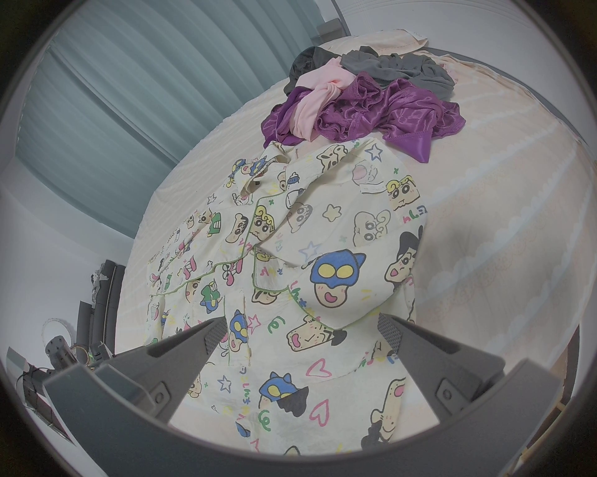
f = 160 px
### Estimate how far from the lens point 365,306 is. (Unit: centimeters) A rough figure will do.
12

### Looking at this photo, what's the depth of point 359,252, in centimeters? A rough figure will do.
12

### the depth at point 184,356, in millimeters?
48

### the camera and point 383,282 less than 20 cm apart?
yes

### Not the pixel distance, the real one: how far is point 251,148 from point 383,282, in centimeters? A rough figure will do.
44

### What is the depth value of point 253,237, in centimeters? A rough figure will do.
21

